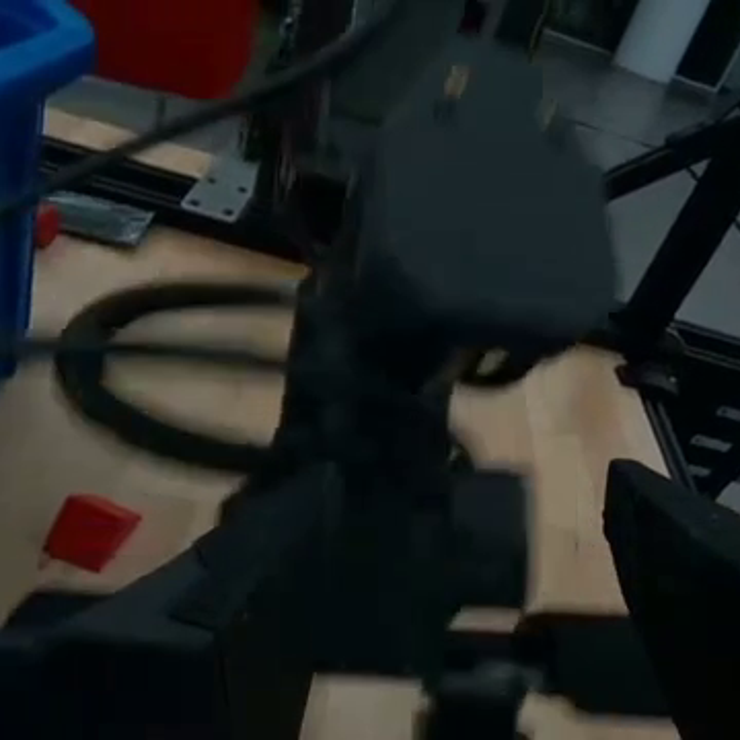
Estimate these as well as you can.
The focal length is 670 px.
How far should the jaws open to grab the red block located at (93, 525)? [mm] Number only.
34
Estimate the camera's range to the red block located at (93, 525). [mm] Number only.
327
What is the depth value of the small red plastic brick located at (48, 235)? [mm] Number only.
516
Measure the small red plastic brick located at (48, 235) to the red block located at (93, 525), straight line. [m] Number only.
0.293
